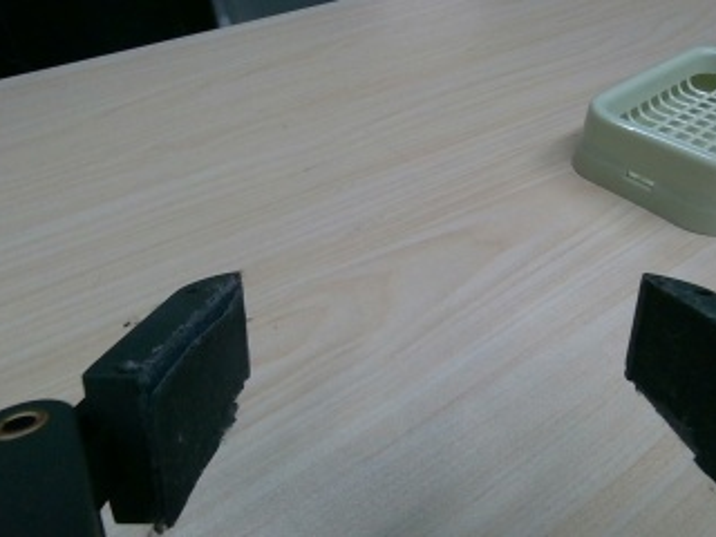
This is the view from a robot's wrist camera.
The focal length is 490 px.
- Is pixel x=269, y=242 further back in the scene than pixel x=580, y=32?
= nope
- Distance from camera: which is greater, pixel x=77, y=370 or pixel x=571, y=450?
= pixel x=77, y=370
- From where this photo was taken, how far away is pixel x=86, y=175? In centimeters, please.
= 28.5
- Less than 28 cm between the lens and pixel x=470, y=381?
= yep
